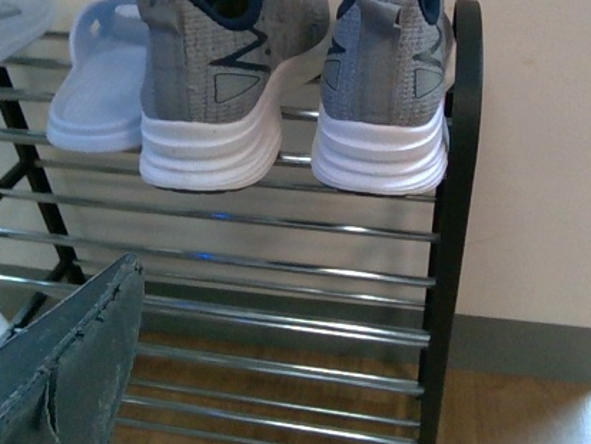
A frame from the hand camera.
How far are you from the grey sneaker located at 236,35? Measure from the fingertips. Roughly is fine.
The gap is 24 cm.
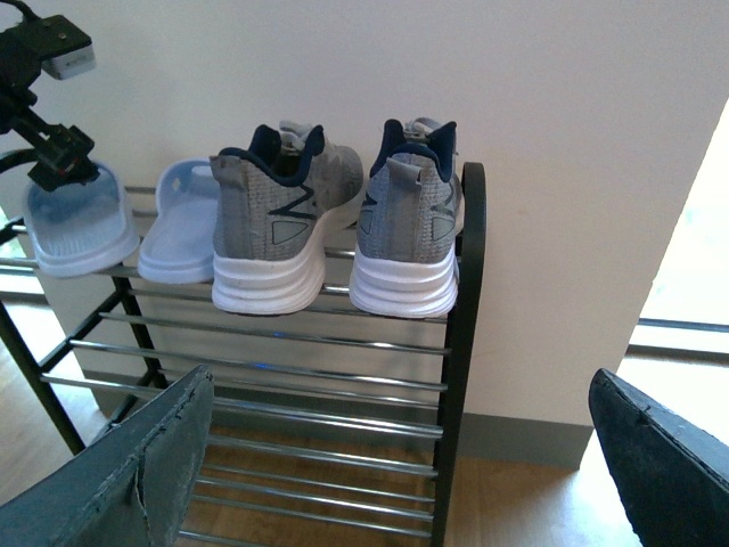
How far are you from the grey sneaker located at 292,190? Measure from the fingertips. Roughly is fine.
The gap is 25 cm.
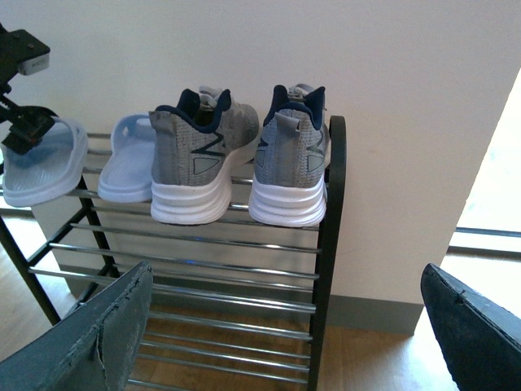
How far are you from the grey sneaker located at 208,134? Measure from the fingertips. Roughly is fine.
The gap is 25 cm.
